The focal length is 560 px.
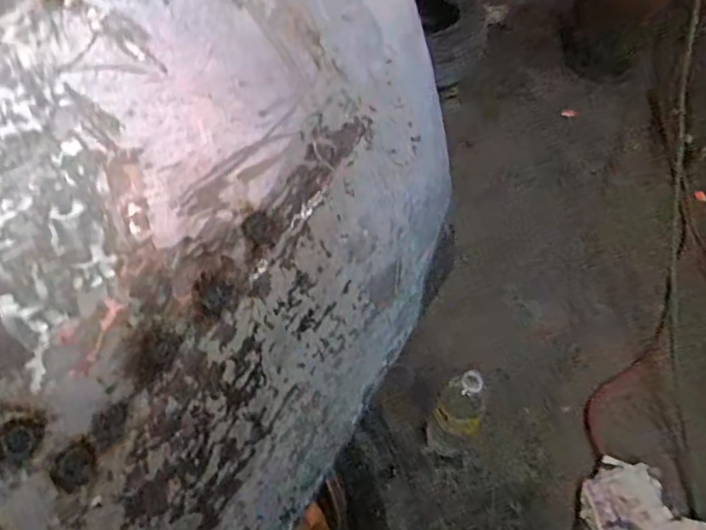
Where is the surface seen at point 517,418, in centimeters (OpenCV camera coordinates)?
(32.0, 29.8, 108.5)

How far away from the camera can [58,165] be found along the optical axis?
0.486 metres

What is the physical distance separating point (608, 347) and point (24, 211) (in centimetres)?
107.9

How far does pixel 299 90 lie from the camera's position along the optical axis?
0.701m

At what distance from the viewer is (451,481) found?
101.2 cm

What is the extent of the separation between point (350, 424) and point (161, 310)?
387mm

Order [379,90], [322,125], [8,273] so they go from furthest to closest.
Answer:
[379,90] → [322,125] → [8,273]

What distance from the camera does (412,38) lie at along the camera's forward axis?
2.857ft

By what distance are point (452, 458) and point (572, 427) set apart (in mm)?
252

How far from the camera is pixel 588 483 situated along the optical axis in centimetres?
102.9

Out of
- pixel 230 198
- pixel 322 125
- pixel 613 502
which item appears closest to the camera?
pixel 230 198

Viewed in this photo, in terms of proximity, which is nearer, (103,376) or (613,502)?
(103,376)

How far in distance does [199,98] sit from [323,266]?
0.854ft

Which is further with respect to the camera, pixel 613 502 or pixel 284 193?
pixel 613 502

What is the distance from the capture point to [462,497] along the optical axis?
997 millimetres

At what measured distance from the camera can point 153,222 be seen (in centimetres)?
55.0

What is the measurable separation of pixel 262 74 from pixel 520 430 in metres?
0.812

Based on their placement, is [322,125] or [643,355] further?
[643,355]

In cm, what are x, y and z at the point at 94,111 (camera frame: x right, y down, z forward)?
(-23.6, -14.0, 51.1)

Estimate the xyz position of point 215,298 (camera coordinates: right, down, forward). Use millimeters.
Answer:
(-147, 35, 602)

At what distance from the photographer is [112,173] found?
20.50 inches

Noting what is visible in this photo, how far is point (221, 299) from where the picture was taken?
23.90 inches

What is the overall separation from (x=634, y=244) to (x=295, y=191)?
2.435 feet
